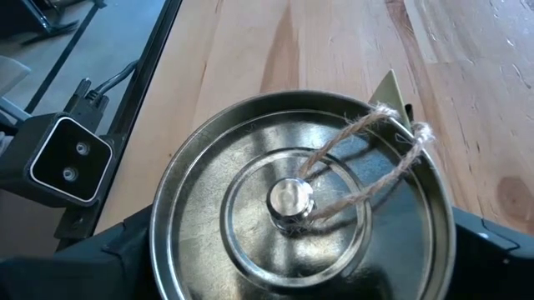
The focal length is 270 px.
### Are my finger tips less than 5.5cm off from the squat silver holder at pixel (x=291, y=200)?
Yes

